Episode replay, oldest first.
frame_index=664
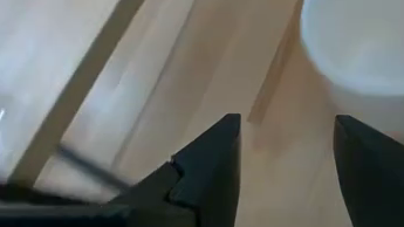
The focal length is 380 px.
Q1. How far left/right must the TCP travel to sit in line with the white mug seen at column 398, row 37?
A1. right: 87 millimeters

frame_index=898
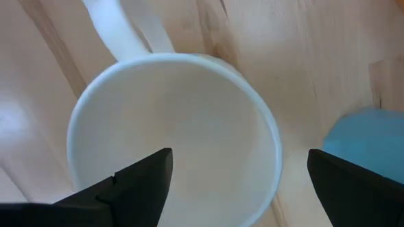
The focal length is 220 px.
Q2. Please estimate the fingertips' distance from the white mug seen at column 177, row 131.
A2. 104 millimeters

